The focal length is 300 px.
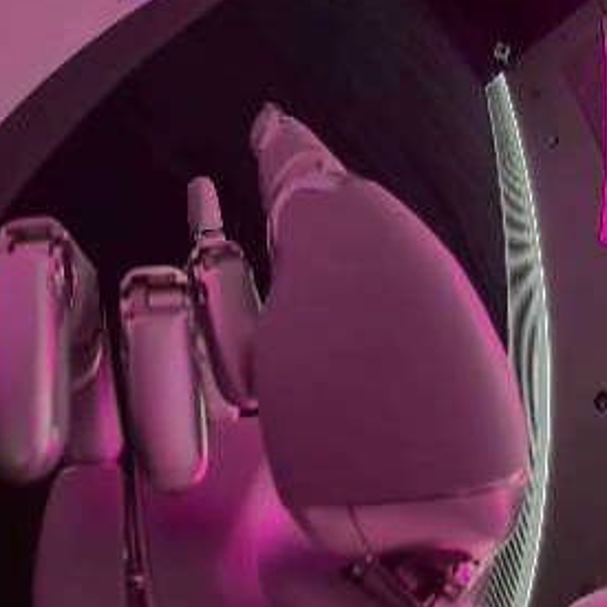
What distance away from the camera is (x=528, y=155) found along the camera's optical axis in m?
1.454

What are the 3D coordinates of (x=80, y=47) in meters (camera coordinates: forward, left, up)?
(0.161, 0.185, 0.162)

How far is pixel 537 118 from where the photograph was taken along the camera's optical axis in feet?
4.829

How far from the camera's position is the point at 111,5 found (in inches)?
6.36

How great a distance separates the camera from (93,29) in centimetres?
16.2

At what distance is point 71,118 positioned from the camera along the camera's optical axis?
8.58 inches

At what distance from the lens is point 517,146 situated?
5.033ft

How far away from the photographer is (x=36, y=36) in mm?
112

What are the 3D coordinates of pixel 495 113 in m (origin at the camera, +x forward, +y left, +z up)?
(1.768, -1.467, 1.067)

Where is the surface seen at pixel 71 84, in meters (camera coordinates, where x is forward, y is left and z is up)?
(0.188, 0.214, 0.153)

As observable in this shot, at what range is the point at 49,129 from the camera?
19.3 centimetres

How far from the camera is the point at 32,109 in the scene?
154 millimetres

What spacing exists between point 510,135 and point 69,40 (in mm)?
2278
